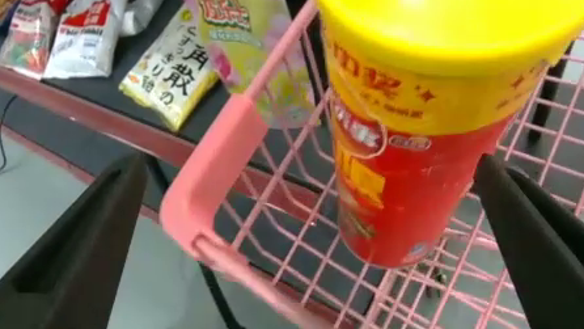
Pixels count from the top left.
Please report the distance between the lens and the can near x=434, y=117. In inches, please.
4.4 in

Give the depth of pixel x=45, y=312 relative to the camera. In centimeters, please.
6.7 cm

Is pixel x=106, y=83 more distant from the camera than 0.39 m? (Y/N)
Y

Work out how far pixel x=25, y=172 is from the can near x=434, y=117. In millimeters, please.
1405 mm

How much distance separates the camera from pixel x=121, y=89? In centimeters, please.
56.9 cm

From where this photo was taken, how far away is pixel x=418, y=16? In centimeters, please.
9.2 cm

